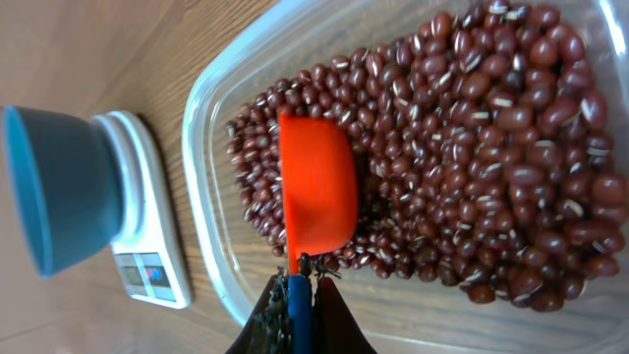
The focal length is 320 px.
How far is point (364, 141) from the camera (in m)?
0.129
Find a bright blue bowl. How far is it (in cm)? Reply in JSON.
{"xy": [62, 165], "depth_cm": 26.5}
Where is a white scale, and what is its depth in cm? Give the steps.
Location: (144, 245)
Edges: (114, 111), (159, 303)
Apparent span = sqrt((159 - 114)^2 + (303 - 111)^2) = 197 px
True span ≈ 21.6 cm
Distance from the camera = focal length * true span / apparent span = 320 * 21.6 / 197 = 35.1 cm
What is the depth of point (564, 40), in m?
0.080
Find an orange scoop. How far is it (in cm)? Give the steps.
Location: (319, 188)
Edges: (314, 119), (324, 252)
Apparent span = sqrt((324 - 314)^2 + (252 - 119)^2) = 133 px
True span ≈ 5.3 cm
Distance from the camera = focal length * true span / apparent span = 320 * 5.3 / 133 = 12.8 cm
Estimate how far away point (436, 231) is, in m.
0.117
